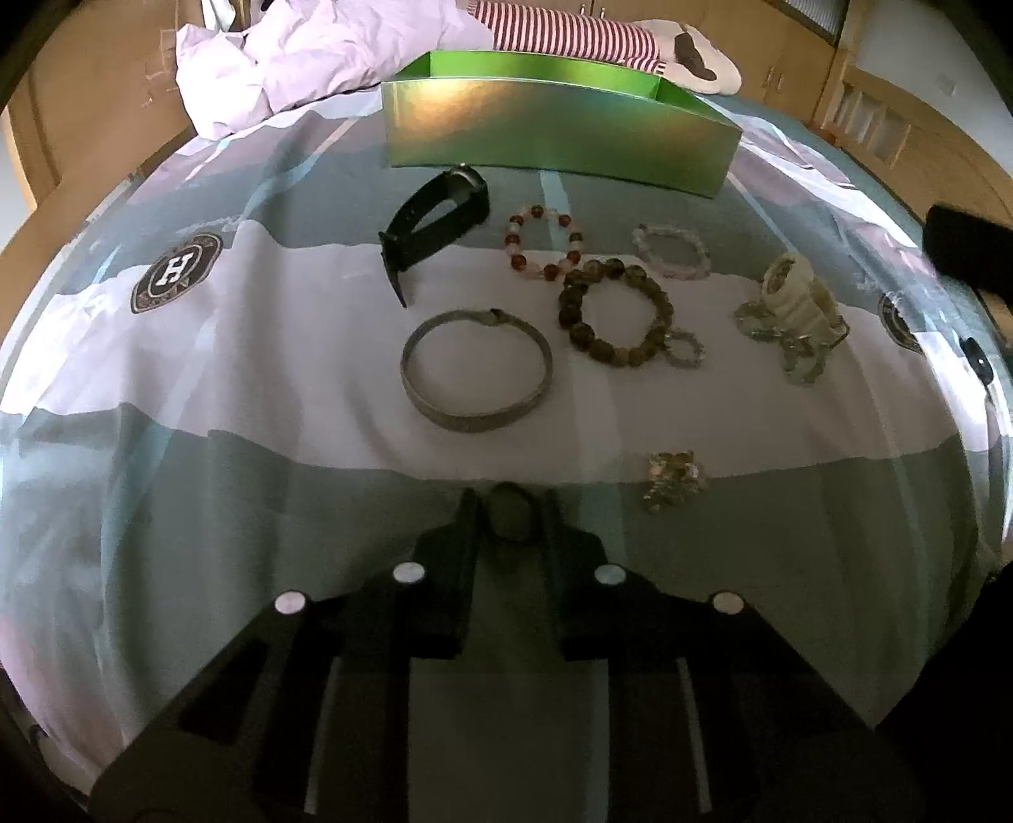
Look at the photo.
I need to know which of the green box seen at x=522, y=109 and the jewelry seen at x=487, y=421 is farther from the camera.

green box

Does a 0.1m opening suffice to grasp the jewelry seen at x=487, y=421 across its width?

yes

